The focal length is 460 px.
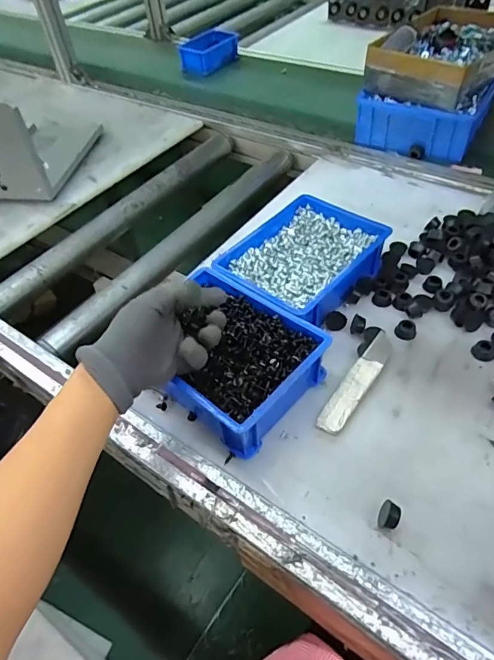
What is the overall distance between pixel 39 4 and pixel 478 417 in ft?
4.079

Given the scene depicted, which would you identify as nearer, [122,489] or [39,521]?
[39,521]

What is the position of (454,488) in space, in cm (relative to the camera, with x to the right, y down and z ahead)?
(19.2, 14.7, 42.7)

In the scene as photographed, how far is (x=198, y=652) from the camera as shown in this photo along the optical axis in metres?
0.967

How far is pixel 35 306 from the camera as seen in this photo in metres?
0.740

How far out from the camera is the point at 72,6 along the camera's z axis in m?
1.722

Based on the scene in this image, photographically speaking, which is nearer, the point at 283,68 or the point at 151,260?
the point at 151,260

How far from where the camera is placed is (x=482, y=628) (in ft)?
1.165

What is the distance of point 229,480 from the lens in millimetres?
449

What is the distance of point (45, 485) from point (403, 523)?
305 mm

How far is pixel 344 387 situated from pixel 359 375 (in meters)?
0.022

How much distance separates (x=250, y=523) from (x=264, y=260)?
1.039ft

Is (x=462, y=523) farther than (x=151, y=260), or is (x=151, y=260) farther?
(x=151, y=260)

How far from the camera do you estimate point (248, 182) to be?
0.843 meters

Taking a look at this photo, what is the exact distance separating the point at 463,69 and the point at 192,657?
1181mm

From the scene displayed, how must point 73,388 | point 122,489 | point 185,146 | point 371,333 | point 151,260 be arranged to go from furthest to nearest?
point 122,489 → point 185,146 → point 151,260 → point 371,333 → point 73,388

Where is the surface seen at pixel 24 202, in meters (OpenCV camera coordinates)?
(-0.394, -0.226, 0.815)

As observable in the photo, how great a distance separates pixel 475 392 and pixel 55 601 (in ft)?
2.951

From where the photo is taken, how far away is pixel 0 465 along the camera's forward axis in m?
0.344

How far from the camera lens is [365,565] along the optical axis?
390 mm

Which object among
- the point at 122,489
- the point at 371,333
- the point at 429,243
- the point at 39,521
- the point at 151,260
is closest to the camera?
the point at 39,521

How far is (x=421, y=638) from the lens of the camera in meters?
0.352

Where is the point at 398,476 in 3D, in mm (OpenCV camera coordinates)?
(146, 140, 443)
